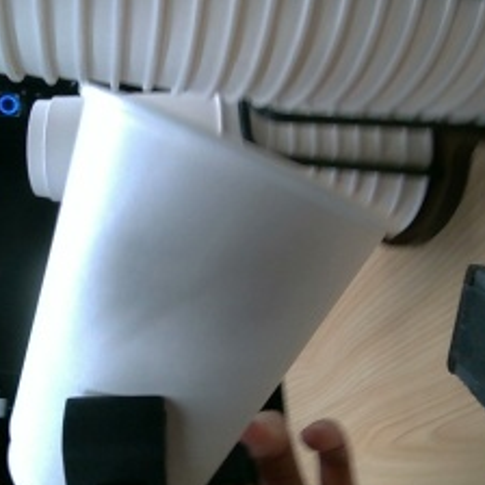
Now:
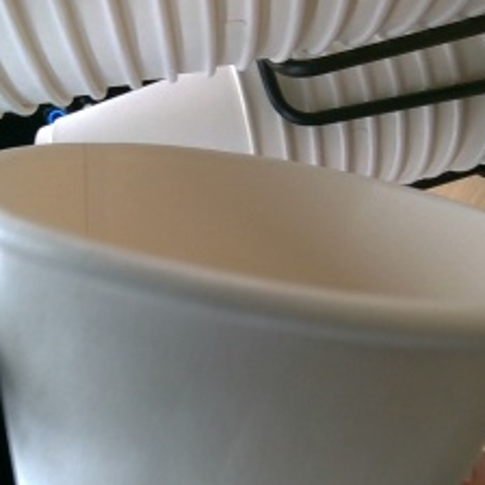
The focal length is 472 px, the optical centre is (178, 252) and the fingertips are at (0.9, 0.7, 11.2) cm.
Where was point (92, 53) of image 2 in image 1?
[129, 48]
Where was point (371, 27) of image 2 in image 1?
[333, 98]
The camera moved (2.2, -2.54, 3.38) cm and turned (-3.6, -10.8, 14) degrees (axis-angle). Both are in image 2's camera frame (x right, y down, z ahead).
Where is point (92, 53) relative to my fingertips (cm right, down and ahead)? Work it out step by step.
In image 1: (129, 48)
Lens distortion: small
Corrected for the turn = (129, 48) rotated by (3.6, 10.8, -14) degrees = (165, 22)
Disparity in x = 165 - 92 = 73 px
Pixels from centre = 165 - 178 = -13 px
Depth = (focal length · move right - pixels from centre · move ahead) / disparity = (472 · 2.2 - (-13) · 3.38) / 73 = (1038.4 - (-43.94)) / 73 = 1082.34 / 73 = 14.8 cm
Right of the camera = (x - centre x) · depth / focal length = (92 - 178) · 14.8 / 472 = -2.7 cm
Down from the camera = (y - centre y) · depth / focal length = (53 - 252) · 14.8 / 472 = -6.2 cm
From the fingertips = (right, down, depth) - fingertips = (-2.7, -6.2, 14.8) - (0.9, 0.7, 11.2) = (-3.6, -6.9, 3.6) cm
Is that point where the fingertips would close? no
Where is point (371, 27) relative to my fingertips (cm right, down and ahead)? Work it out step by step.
In image 1: (333, 98)
Lens distortion: small
Corrected for the turn = (333, 98) rotated by (3.6, 10.8, -14) degrees = (392, 3)
Disparity in y = 3 - 27 = -24 px
Pixels from centre = 3 - 252 = -249 px
Depth = (focal length · move down - pixels from centre · move ahead) / disparity = (472 · (-2.54) - (-249) · 3.38) / (-24) = (-1198.88 - (-841.62)) / (-24) = -357.26 / (-24) = 14.9 cm
Right of the camera = (x - centre x) · depth / focal length = (371 - 178) · 14.9 / 472 = 6.1 cm
Down from the camera = (y - centre y) · depth / focal length = (27 - 252) · 14.9 / 472 = -7.1 cm
From the fingertips = (right, down, depth) - fingertips = (6.1, -7.1, 14.9) - (0.9, 0.7, 11.2) = (5.2, -7.8, 3.7) cm
Is that point where the fingertips would close? no
